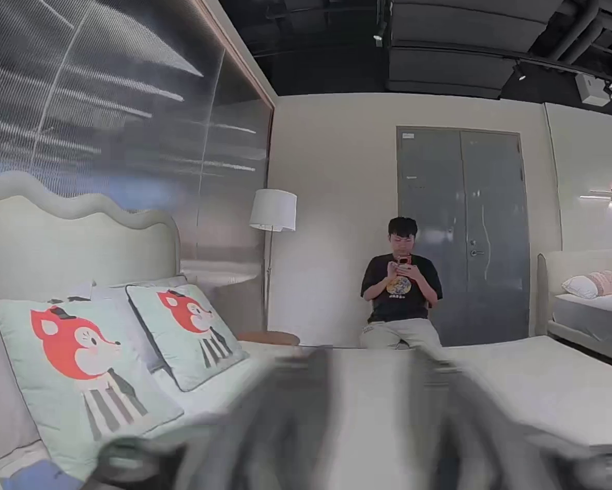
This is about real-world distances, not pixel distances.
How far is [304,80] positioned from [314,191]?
4.649 feet

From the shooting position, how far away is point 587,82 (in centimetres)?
209.2

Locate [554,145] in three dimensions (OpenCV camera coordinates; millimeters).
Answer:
(2805, -1152, 2396)

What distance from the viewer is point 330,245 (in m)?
2.946

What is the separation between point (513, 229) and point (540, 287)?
710 millimetres

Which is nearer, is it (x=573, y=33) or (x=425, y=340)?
(x=425, y=340)

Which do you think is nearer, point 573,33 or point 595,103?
point 573,33

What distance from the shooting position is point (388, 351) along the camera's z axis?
1.265m

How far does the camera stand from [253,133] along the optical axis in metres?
2.799

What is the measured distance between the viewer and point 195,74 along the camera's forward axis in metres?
1.729

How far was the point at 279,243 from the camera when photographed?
307.3 centimetres

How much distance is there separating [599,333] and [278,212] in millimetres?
2737

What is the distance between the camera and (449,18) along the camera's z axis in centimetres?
164.6

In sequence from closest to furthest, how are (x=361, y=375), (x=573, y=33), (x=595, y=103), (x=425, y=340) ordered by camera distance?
(x=361, y=375), (x=425, y=340), (x=573, y=33), (x=595, y=103)

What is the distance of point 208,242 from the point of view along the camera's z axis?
204.6 cm

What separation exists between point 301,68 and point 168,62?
87.63 inches

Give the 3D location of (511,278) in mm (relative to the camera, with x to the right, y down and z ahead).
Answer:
(2099, 383, 2521)

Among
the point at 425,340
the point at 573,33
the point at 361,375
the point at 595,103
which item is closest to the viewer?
the point at 361,375

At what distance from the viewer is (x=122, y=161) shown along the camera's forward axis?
1230 millimetres

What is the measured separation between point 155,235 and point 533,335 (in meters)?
3.493

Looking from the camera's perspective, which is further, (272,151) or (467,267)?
(272,151)

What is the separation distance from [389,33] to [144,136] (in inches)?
82.59

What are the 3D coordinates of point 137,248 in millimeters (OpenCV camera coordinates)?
(-810, 28, 1288)
